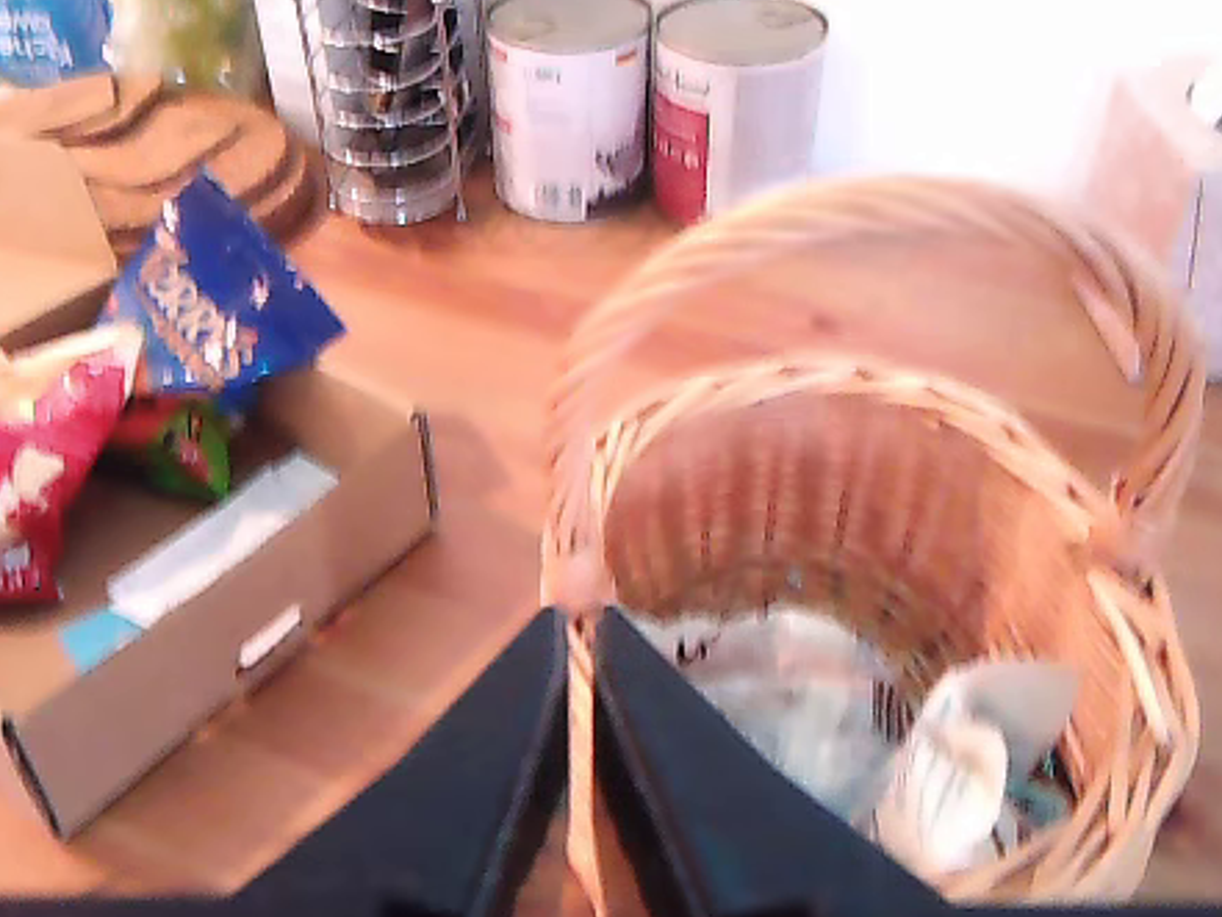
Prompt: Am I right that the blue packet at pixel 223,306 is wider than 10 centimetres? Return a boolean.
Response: False

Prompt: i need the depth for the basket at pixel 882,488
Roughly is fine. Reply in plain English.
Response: Approximately 46 centimetres.

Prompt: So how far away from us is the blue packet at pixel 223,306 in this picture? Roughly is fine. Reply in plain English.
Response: I'd estimate 54 centimetres.

